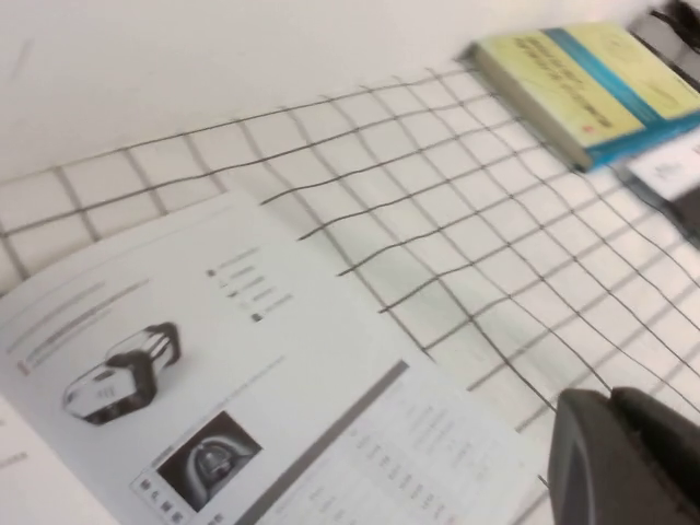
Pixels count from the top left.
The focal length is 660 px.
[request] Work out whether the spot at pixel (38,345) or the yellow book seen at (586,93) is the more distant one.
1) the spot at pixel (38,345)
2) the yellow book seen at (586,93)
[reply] 2) the yellow book seen at (586,93)
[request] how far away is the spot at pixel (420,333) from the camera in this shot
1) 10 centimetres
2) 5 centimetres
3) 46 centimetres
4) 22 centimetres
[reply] 3) 46 centimetres
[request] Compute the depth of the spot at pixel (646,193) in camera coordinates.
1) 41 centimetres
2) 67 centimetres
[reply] 2) 67 centimetres
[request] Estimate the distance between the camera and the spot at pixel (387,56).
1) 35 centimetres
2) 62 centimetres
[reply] 2) 62 centimetres
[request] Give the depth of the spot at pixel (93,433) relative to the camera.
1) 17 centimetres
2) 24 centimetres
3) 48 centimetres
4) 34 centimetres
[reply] 4) 34 centimetres
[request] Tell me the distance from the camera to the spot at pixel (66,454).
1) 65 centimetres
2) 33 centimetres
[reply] 2) 33 centimetres
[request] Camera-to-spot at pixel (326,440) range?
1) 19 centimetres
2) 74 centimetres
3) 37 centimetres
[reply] 3) 37 centimetres
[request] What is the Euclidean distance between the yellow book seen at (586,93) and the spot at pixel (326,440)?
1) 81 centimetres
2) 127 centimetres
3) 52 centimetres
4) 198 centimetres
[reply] 3) 52 centimetres
